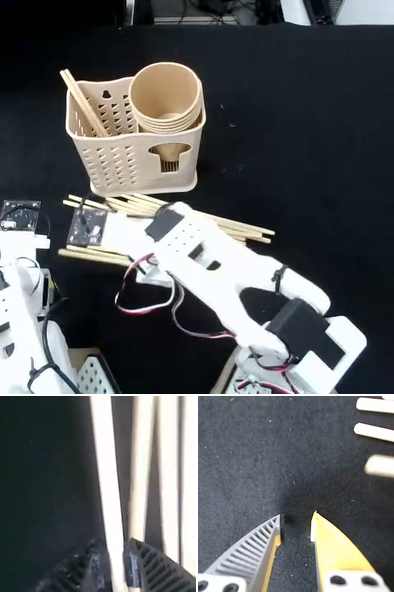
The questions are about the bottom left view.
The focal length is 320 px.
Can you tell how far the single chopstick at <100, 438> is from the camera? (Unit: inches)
Approximately 5.0 inches.
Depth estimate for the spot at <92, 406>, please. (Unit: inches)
4.8 inches, roughly.
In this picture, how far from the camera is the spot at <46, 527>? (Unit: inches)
I'd say 5.6 inches.
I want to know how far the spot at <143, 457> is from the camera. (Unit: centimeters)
I'd say 12.8 centimeters.
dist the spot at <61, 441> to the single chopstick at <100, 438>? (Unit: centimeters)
Best guess: 1.5 centimeters.
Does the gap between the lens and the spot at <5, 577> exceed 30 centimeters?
no
